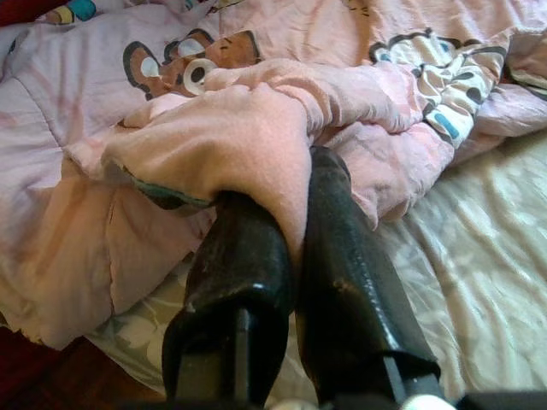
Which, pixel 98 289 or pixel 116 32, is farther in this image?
pixel 116 32

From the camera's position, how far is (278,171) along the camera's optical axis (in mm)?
62

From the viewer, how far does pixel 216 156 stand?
67mm

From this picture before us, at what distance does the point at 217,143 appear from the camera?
68 millimetres

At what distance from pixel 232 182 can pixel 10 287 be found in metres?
0.34

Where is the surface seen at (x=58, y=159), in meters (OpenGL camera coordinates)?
(-0.218, 0.043, -0.350)

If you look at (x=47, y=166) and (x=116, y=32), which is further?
(x=116, y=32)

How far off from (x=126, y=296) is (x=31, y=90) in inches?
9.27

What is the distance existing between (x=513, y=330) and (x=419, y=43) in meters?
0.41

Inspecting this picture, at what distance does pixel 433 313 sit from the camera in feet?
1.11

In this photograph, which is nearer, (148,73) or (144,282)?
(144,282)

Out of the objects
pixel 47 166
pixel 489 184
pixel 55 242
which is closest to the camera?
pixel 55 242

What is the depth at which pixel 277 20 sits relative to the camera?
53.6cm

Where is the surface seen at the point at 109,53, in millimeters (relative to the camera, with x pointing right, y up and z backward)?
(-205, 187, -432)

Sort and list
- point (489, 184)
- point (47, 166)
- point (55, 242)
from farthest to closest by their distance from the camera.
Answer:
point (489, 184) → point (47, 166) → point (55, 242)

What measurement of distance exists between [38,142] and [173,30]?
30.7 centimetres

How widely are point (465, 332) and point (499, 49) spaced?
0.33 meters

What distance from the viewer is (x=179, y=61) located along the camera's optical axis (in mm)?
483

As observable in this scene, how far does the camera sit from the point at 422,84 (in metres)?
0.37

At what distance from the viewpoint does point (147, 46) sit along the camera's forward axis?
48.0 centimetres

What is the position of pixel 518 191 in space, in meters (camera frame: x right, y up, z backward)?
(0.298, 0.011, -0.413)

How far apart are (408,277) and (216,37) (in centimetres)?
43.7

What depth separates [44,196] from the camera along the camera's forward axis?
320mm
